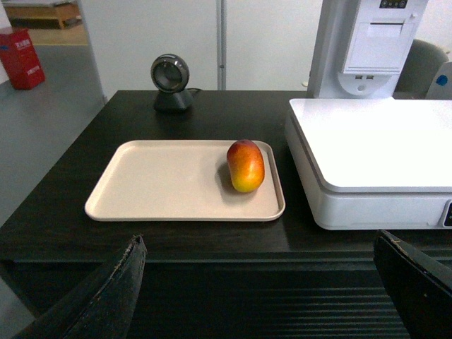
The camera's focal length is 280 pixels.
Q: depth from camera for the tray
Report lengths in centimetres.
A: 48.8 centimeters
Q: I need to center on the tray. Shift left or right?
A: Left
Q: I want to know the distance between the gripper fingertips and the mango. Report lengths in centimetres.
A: 35.6 centimeters
